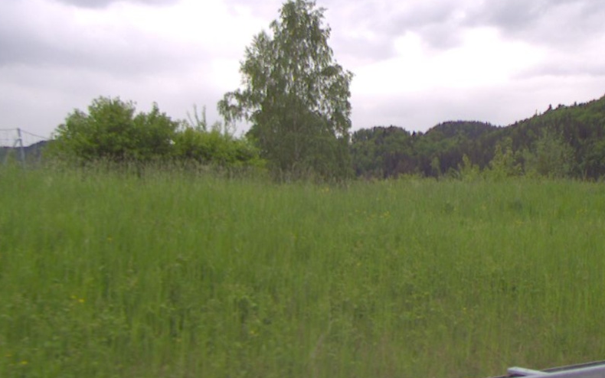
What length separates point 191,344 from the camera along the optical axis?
5971 millimetres

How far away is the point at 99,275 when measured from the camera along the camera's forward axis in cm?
691

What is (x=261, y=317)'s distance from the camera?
6451 millimetres

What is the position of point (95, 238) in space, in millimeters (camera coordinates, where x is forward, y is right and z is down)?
(7493, -1984, 468)

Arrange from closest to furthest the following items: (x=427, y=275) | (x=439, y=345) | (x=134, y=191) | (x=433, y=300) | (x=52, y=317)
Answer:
1. (x=52, y=317)
2. (x=439, y=345)
3. (x=433, y=300)
4. (x=427, y=275)
5. (x=134, y=191)

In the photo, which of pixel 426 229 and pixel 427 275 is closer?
pixel 427 275

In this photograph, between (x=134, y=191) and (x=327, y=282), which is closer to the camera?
(x=327, y=282)

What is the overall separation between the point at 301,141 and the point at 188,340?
3213cm

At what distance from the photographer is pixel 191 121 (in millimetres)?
21987

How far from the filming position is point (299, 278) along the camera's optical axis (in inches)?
286

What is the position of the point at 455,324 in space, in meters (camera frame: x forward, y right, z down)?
(7.39, 1.52, 1.29)

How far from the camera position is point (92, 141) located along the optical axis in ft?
59.9

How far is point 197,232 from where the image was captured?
25.7 feet

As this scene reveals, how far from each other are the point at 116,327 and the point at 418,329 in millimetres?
2816

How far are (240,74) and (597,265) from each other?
1268 inches

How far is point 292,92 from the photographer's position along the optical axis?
38250 millimetres

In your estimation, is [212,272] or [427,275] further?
[427,275]

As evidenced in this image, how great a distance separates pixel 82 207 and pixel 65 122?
10.1 metres

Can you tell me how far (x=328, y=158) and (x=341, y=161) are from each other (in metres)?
3.11

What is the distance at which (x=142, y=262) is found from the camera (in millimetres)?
7112

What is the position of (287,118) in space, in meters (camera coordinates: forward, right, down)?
(38.55, -0.71, -3.35)

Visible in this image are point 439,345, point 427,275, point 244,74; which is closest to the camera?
point 439,345

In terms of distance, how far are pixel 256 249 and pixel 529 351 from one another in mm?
2931
